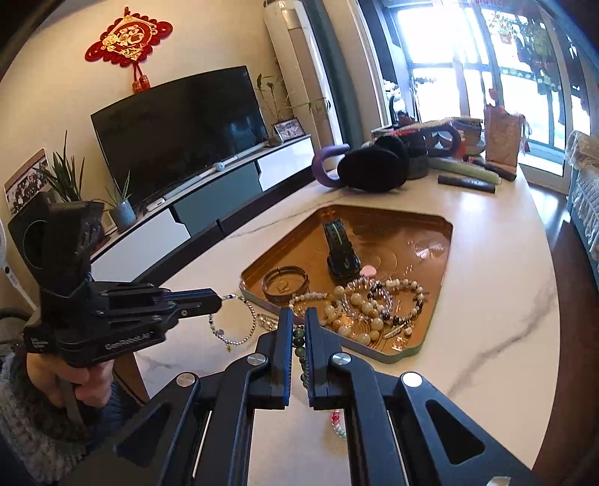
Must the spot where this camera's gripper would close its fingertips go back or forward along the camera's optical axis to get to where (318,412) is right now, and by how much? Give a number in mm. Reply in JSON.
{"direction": "forward", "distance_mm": 35}

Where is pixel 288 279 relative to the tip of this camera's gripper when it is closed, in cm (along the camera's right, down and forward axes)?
(-1.5, -0.1, 19.0)

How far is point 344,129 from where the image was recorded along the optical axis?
1.903m

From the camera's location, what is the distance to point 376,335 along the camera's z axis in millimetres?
204

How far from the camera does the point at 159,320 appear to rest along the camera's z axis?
0.441 feet

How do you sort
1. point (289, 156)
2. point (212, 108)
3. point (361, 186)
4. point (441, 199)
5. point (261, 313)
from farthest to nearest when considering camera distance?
point (289, 156) → point (212, 108) → point (361, 186) → point (441, 199) → point (261, 313)

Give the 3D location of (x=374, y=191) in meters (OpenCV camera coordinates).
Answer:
(0.168, -0.139, 0.475)

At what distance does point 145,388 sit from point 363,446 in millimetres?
299

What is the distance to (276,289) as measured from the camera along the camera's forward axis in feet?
1.007

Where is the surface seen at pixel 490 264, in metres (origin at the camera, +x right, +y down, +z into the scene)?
(0.261, 0.013, 0.232)

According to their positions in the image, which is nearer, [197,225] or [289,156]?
[197,225]

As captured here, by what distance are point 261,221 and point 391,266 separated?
31.2 cm

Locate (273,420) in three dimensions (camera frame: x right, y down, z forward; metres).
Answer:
(-0.022, 0.148, 0.166)

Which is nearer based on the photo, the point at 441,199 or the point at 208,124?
the point at 441,199

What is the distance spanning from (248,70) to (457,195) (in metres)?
1.785

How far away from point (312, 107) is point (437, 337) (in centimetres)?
186.8

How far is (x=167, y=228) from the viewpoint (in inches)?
42.22

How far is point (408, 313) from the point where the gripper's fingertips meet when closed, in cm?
15.1

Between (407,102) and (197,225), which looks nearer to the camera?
(197,225)

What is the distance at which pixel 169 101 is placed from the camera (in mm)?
971

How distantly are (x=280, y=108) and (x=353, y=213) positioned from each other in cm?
159.5

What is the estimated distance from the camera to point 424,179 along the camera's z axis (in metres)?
0.487

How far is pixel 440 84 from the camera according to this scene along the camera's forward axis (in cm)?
212.9

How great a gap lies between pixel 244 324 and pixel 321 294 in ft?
0.333

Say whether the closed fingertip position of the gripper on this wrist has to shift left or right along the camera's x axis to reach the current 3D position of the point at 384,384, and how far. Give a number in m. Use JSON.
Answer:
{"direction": "right", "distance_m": 0.028}

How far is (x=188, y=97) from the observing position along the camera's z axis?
103.8 cm

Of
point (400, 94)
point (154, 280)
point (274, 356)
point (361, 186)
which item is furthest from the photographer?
point (400, 94)
